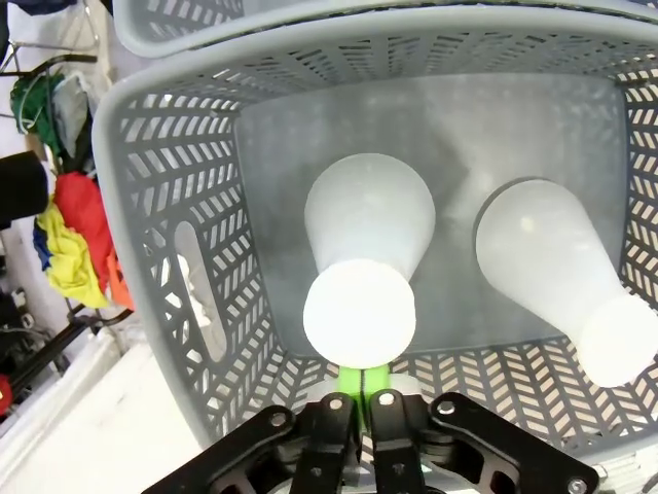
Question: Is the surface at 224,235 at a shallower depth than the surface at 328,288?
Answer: No

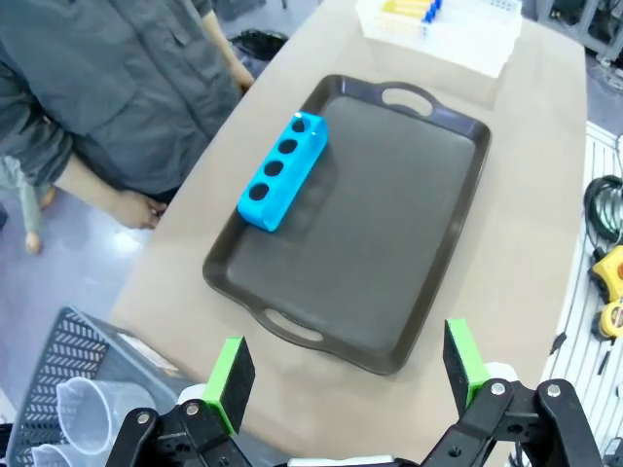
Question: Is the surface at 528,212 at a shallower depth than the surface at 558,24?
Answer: Yes

